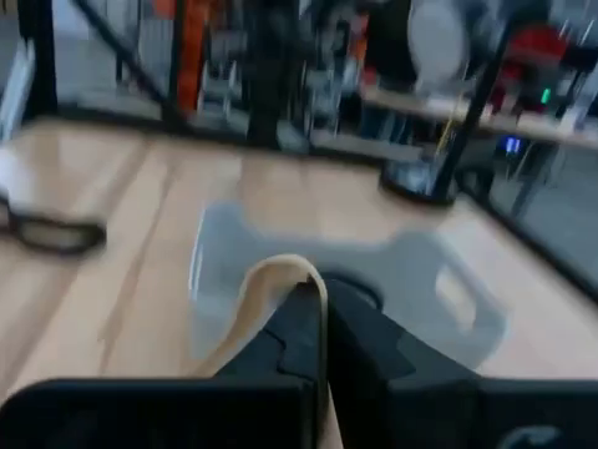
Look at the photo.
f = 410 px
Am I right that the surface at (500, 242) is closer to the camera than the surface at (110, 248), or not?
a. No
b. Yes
a. No

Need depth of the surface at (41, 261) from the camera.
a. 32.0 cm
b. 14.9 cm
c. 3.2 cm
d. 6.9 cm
a. 32.0 cm

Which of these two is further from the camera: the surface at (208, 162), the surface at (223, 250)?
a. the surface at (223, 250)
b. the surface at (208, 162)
b. the surface at (208, 162)

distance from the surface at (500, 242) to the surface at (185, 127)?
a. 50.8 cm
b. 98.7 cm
a. 50.8 cm

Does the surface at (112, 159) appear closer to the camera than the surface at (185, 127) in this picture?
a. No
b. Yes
b. Yes

